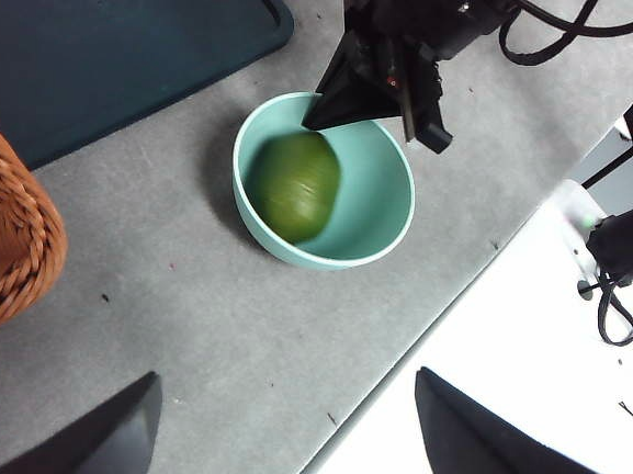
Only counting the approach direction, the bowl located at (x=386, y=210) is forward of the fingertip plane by 0.216 metres.
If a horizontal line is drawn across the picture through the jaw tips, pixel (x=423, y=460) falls below it.
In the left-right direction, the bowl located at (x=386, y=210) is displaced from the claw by 0.063 metres right.
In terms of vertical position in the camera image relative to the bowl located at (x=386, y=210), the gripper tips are further down.
